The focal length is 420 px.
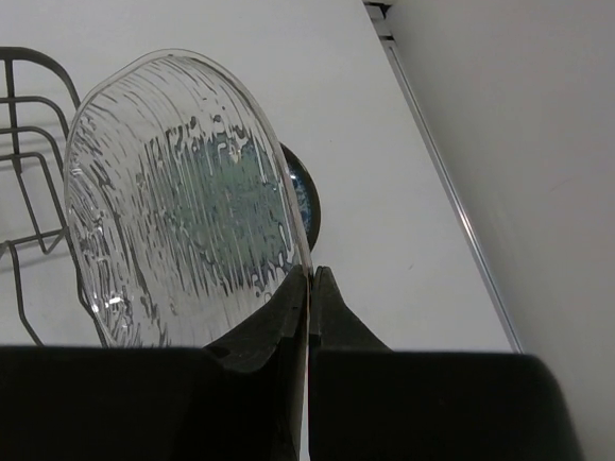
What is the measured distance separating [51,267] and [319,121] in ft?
0.99

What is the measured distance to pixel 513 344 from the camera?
0.54 m

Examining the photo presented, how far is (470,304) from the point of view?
1.677 ft

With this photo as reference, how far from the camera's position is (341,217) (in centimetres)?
45.5

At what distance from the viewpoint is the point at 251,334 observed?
0.09m

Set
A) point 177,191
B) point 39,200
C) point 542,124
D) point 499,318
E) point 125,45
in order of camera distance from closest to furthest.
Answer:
1. point 177,191
2. point 39,200
3. point 125,45
4. point 542,124
5. point 499,318

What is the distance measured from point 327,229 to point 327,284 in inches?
12.62

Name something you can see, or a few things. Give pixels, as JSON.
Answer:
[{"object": "clear glass plate", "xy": [180, 204]}]

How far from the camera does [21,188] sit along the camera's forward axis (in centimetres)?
31.6

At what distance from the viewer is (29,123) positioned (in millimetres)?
331

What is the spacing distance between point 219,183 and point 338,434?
15.3 cm

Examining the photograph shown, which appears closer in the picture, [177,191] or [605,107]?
[177,191]

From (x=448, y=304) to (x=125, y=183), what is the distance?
0.41m

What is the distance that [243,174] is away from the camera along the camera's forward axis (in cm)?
16.8

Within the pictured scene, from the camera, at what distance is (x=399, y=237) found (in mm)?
487

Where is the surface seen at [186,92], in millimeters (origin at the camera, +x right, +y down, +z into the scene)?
(-48, -54, 165)

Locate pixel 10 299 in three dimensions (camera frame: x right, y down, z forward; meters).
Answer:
(-0.204, 0.047, 0.294)

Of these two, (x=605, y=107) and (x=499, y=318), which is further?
(x=499, y=318)
